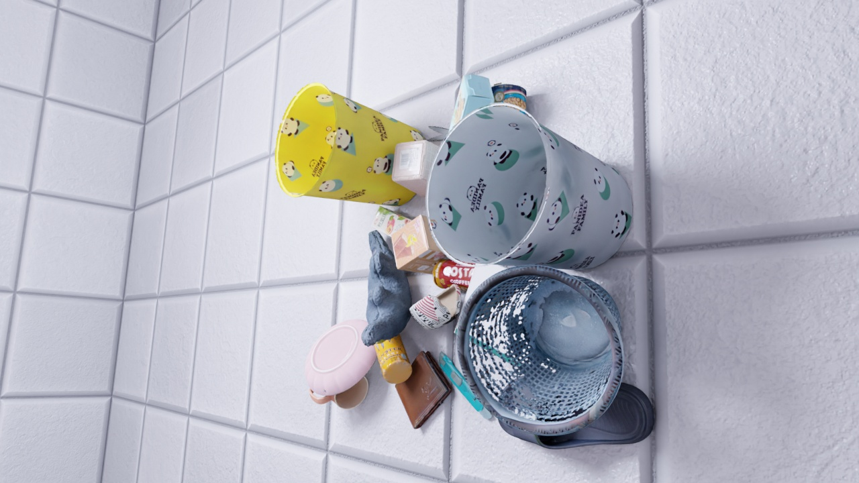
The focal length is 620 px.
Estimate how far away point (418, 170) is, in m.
1.179
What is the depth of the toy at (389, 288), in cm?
125.0
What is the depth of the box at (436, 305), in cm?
115.7
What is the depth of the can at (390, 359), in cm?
124.7
